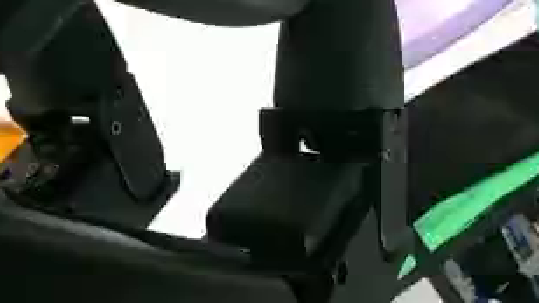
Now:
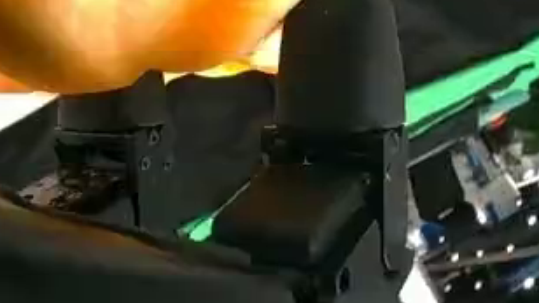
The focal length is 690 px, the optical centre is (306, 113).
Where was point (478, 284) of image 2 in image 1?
out of view
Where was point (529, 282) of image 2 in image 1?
out of view
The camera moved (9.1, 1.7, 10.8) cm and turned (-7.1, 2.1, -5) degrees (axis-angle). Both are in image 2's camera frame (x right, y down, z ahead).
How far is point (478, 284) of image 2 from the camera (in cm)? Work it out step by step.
Same point in image 1: out of view, so can't triangulate
Depth by eye ≈ 516.7 cm
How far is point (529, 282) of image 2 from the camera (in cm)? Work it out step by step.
Same point in image 1: out of view, so can't triangulate
Depth by eye ≈ 506.6 cm
